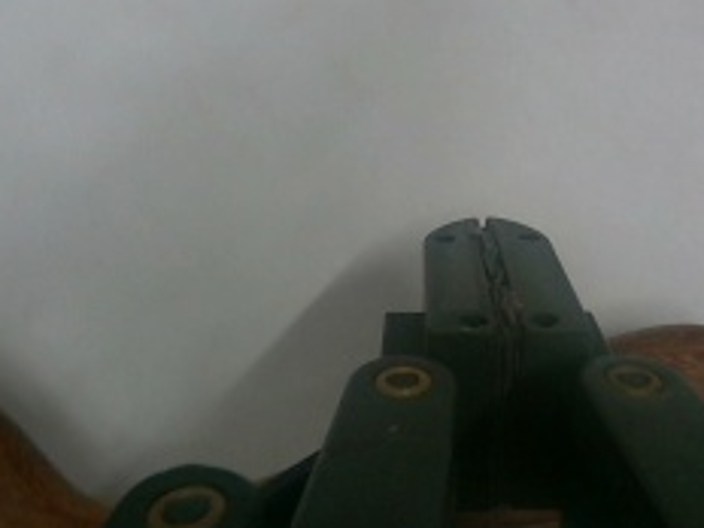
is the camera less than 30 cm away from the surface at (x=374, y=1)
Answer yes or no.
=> yes
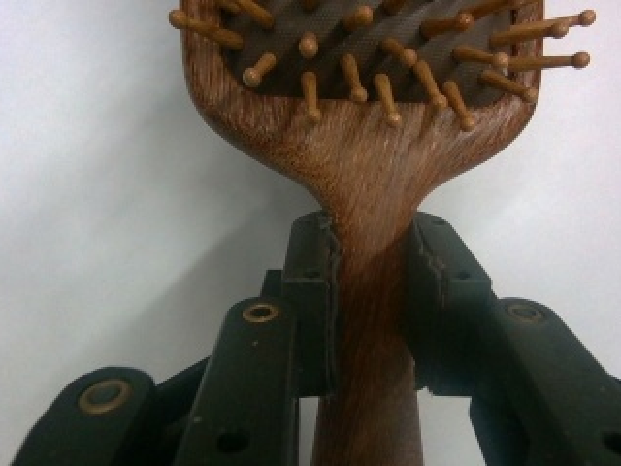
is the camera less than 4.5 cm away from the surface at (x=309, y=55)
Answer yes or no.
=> no
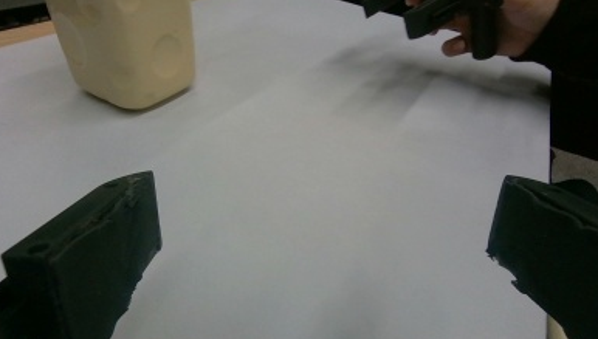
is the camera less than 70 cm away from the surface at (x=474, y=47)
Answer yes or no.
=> yes
